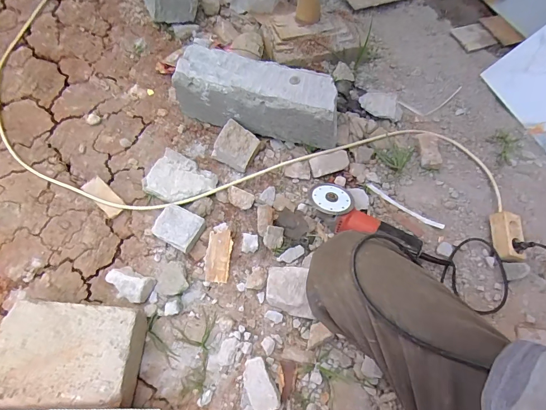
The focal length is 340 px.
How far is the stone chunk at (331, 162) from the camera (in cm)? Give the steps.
Edges: (310, 169), (348, 158)
True span ≈ 10.3 cm
Span in the image = sqrt((348 - 310)^2 + (169 - 158)^2) = 40 px
Distance from the camera = focal length * true span / span in the image = 340 * 10.3 / 40 = 87.6 cm
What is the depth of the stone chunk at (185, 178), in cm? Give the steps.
Edges: (160, 157), (214, 188)
True span ≈ 15.7 cm
Span in the image = sqrt((214 - 160)^2 + (188 - 157)^2) = 62 px
Distance from the camera = focal length * true span / span in the image = 340 * 15.7 / 62 = 86.1 cm
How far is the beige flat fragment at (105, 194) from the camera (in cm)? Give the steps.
Edges: (89, 180), (119, 213)
True span ≈ 11.4 cm
Span in the image = sqrt((119 - 89)^2 + (213 - 180)^2) = 45 px
Distance from the camera = focal length * true span / span in the image = 340 * 11.4 / 45 = 86.1 cm
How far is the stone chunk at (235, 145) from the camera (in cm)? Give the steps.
Edges: (246, 129), (225, 164)
True span ≈ 10.9 cm
Span in the image = sqrt((246 - 225)^2 + (164 - 129)^2) = 41 px
Distance from the camera = focal length * true span / span in the image = 340 * 10.9 / 41 = 90.4 cm
